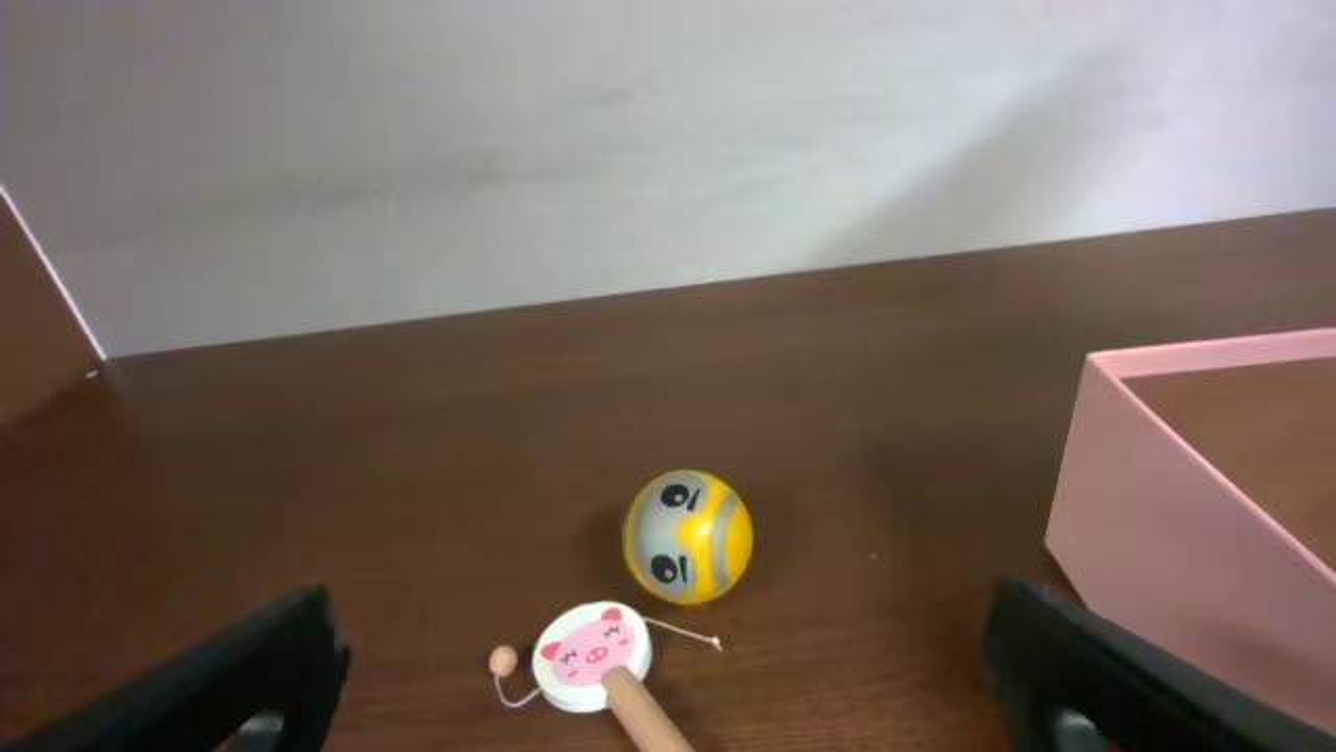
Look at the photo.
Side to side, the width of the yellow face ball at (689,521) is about 55 mm.
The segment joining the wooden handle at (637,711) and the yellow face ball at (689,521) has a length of 74 mm.
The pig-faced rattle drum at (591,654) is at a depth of 281 mm.
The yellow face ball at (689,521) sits 282 mm from the camera.
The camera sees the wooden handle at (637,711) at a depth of 255 mm.
